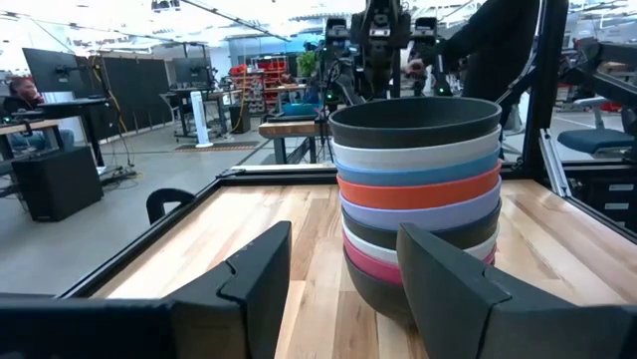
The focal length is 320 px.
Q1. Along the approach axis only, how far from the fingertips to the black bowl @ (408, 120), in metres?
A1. 0.250 m.

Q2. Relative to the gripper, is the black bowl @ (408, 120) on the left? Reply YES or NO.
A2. NO.

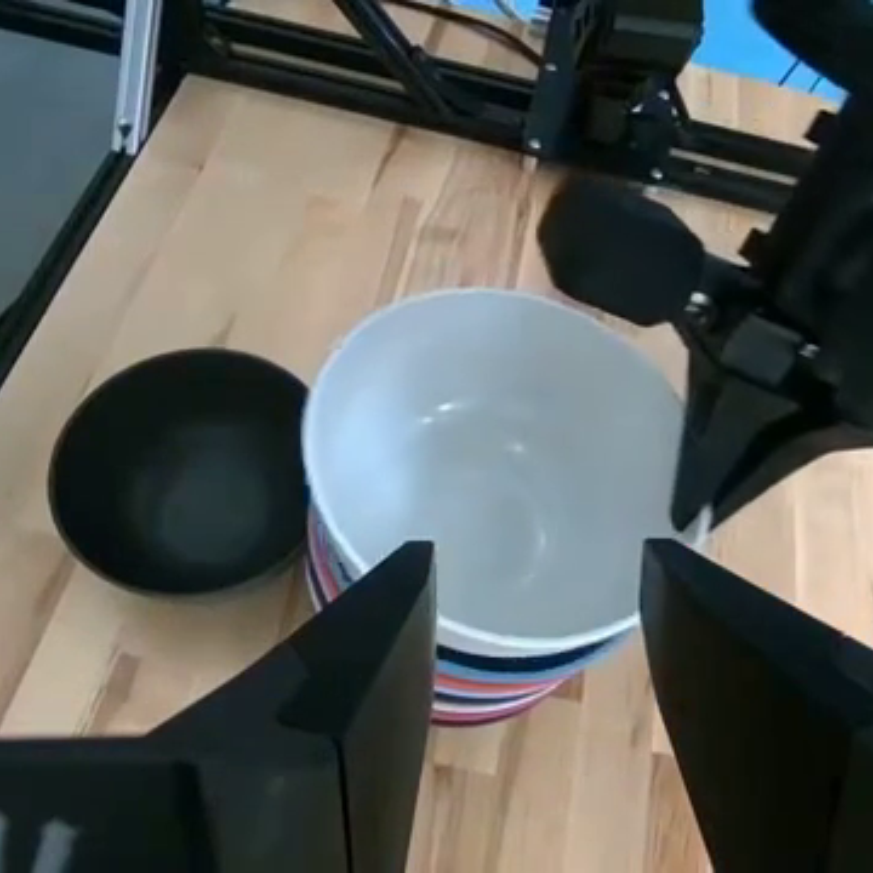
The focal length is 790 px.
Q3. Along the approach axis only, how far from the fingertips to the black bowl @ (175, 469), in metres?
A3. 0.346 m.

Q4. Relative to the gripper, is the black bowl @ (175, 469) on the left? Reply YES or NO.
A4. YES.

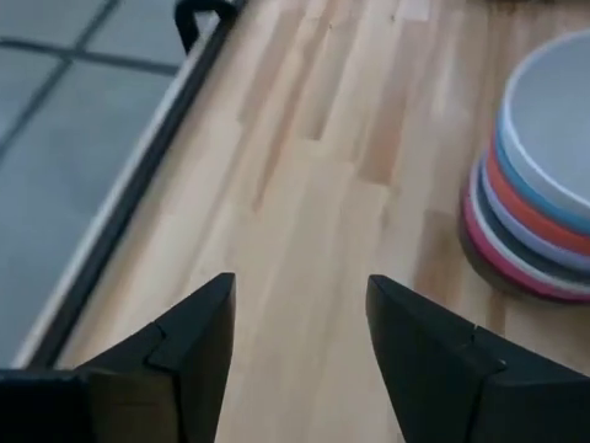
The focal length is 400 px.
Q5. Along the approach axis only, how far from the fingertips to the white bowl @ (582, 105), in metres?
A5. 0.193 m.

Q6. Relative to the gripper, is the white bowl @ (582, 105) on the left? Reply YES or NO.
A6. NO.

